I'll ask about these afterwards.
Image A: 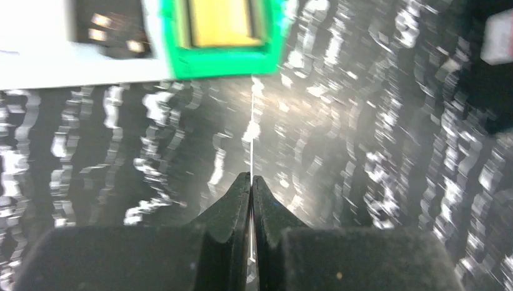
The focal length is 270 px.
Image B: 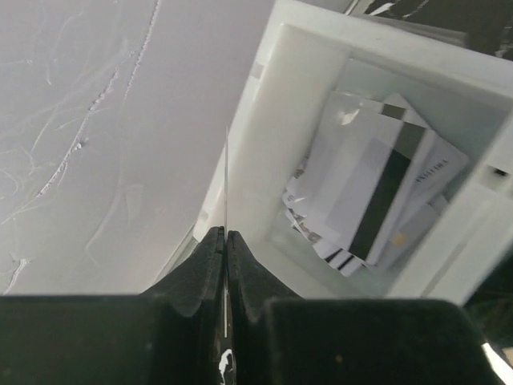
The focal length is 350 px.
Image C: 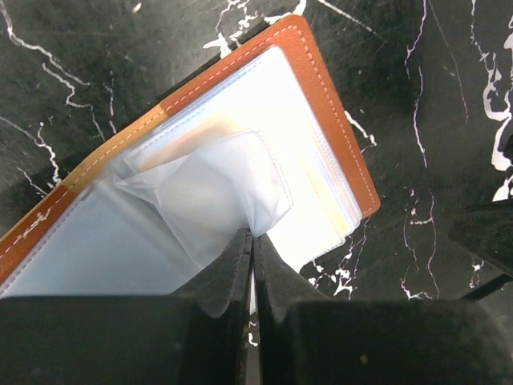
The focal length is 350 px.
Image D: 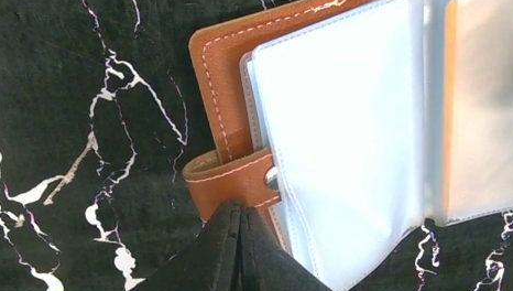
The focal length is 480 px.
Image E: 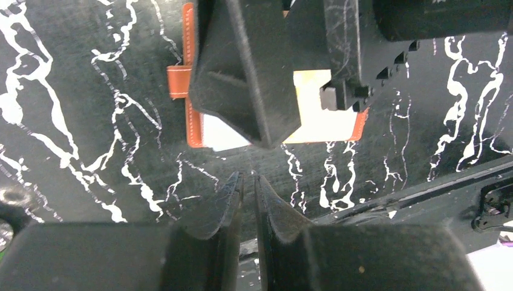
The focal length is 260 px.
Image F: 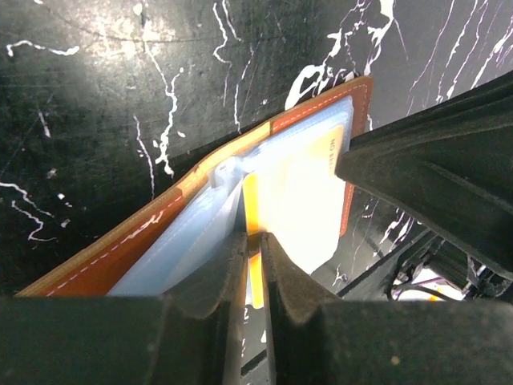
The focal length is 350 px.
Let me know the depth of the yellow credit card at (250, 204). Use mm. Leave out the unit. 131
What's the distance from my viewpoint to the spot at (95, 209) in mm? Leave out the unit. 100
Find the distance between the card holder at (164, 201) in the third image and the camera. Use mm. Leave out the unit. 130
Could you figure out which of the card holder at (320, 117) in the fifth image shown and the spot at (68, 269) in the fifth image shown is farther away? card holder at (320, 117) in the fifth image shown
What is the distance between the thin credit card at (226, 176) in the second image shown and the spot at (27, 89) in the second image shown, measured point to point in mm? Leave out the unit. 108
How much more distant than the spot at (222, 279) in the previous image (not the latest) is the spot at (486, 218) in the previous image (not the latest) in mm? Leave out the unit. 273
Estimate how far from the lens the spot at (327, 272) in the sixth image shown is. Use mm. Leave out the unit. 259
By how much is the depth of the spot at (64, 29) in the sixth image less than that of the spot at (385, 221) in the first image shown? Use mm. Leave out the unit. 325
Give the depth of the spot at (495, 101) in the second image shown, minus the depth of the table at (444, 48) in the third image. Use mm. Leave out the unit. -25
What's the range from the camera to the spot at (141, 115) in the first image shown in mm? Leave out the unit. 343
